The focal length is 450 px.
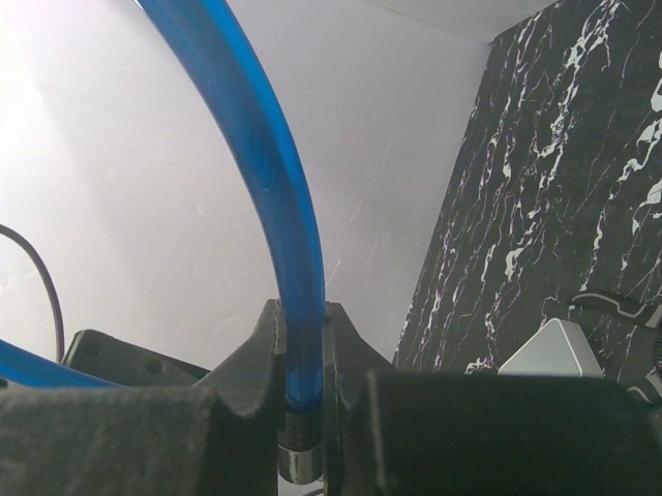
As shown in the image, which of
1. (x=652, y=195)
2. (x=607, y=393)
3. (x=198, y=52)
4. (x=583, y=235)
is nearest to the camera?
(x=607, y=393)

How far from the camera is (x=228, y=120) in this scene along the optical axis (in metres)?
0.080

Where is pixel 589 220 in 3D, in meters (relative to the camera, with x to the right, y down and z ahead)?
(0.252, -0.027, 0.445)

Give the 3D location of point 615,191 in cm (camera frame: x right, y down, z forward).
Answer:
(26.3, -5.2, 42.2)

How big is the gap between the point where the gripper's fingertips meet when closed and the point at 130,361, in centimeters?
12.7

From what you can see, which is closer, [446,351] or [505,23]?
[446,351]

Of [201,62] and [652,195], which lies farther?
[652,195]

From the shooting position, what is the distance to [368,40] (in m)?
0.787

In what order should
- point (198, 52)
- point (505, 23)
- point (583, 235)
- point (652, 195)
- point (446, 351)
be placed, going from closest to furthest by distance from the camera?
point (198, 52) < point (652, 195) < point (583, 235) < point (446, 351) < point (505, 23)

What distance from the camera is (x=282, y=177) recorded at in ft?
0.285

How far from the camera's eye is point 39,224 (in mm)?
756

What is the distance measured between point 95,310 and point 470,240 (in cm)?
65.4

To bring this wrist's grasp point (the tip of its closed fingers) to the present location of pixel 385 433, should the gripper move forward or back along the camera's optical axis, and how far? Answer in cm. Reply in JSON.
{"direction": "back", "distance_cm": 11.5}

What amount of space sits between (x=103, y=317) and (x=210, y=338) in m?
0.195

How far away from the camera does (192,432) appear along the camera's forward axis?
0.105 ft

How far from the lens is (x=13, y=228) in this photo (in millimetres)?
751

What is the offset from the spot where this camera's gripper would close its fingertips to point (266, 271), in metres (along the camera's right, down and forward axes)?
(-0.107, 0.024, 0.678)

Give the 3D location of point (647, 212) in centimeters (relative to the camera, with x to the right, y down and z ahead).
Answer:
(26.5, -3.0, 38.4)

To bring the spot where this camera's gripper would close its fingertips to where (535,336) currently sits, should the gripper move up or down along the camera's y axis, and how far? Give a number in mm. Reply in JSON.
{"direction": "down", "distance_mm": 67}

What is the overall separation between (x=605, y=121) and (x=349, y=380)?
49.0 centimetres

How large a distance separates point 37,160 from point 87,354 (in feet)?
2.209

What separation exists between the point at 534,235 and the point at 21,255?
2.664 feet

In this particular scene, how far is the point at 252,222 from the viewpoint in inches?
31.84

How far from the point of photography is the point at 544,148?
1.798ft

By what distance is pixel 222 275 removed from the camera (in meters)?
0.816

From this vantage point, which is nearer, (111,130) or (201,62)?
(201,62)

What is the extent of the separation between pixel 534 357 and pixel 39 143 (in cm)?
80.2
